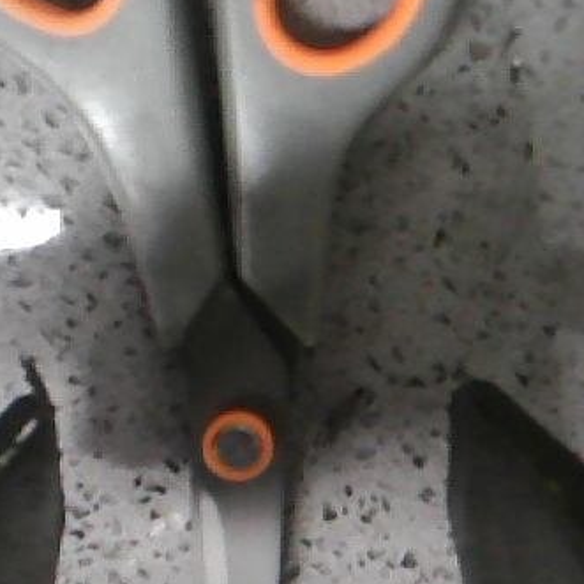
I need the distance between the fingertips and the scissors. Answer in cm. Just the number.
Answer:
3.6
